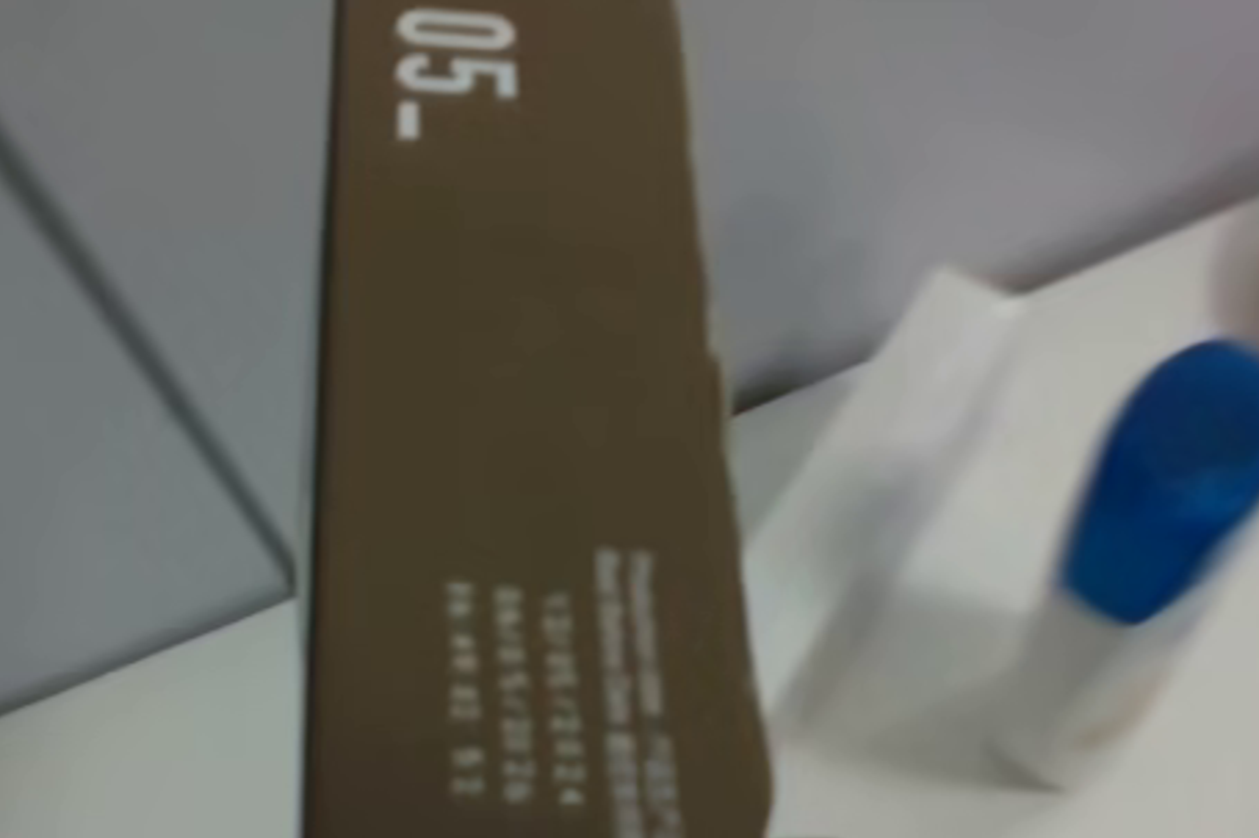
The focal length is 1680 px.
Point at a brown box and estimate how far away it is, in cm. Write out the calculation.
Location: (535, 759)
Endpoints: (314, 579), (737, 579)
Size in the image = 737 − 314 = 423 px
Real size ≈ 2.9 cm
Distance from the camera = focal length × real size / size in the image = 1680 × 2.9 / 423 = 11.5 cm
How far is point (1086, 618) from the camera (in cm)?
35.9
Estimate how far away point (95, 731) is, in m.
0.483
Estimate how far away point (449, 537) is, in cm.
11.5
